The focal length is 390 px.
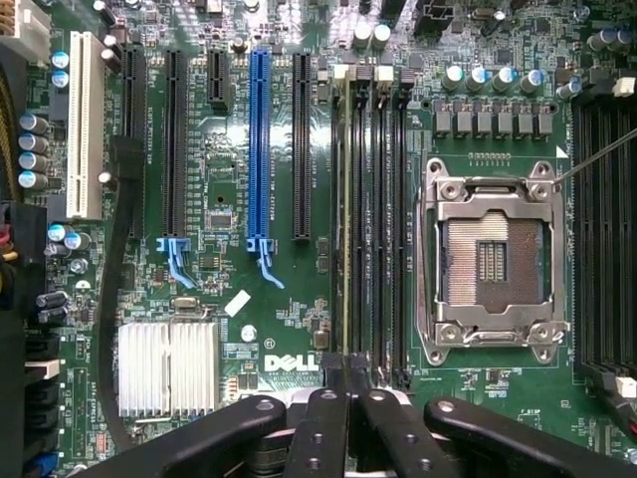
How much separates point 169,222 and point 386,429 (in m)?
0.139

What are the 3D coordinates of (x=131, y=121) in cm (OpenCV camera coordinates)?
(-8.8, -5.8, 18.4)

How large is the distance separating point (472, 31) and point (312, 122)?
96 millimetres

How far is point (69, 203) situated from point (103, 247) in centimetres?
2.6

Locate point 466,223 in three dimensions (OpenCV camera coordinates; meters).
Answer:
(0.074, -0.010, 0.194)

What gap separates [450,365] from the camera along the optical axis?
196 mm

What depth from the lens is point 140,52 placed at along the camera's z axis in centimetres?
19.0

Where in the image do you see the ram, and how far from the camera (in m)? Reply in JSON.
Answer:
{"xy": [344, 214], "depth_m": 0.192}

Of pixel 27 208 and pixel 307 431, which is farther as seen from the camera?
pixel 27 208

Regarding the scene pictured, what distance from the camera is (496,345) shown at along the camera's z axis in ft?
0.629

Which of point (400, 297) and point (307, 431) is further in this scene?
point (400, 297)

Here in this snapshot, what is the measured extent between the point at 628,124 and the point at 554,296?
96mm

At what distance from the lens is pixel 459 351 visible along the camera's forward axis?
19.6cm

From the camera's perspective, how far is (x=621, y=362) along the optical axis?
0.193 m

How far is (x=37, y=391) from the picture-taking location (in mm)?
180

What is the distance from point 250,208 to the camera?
0.610ft

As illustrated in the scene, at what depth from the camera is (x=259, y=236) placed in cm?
18.2

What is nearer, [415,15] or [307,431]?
[307,431]
